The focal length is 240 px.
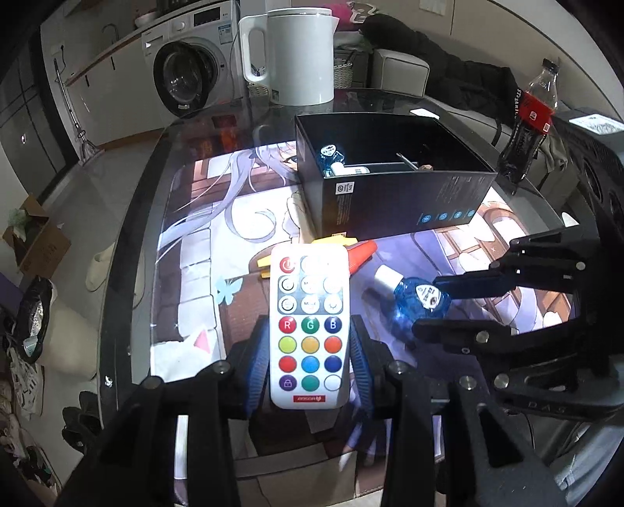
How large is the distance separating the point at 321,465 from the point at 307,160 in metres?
0.225

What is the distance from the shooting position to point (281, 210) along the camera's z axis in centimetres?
23.4

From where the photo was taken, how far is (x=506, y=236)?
21.7 centimetres

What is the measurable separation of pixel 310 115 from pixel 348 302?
193mm

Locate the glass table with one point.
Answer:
[129, 234]

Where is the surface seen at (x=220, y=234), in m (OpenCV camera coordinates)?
(-0.085, -0.024, 0.216)

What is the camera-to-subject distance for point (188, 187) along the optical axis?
0.262 m

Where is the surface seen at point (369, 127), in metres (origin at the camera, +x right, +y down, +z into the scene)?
(0.065, -0.147, 0.233)

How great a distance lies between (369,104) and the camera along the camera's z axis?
43.2cm

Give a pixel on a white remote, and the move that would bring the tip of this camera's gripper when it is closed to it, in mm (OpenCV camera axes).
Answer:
(309, 324), offset (0, -3, -17)

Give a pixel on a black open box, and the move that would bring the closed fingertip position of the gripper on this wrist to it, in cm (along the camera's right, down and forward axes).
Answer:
(390,176), offset (5.6, -9.3, 2.2)

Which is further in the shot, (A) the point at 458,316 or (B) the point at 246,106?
(B) the point at 246,106

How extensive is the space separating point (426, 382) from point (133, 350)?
0.689 ft

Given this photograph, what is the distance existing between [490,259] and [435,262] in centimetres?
7.4

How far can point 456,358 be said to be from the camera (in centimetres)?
14.8

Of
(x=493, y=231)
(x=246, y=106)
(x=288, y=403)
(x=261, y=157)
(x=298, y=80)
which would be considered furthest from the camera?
(x=246, y=106)

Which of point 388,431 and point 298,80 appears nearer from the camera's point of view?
point 388,431

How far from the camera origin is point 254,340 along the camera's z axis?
98 mm

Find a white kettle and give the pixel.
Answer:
(296, 55)

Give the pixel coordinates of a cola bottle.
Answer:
(530, 121)

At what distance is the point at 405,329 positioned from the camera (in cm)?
16.4

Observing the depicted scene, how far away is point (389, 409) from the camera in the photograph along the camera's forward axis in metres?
0.065

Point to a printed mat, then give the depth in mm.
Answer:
[218, 250], 206 mm
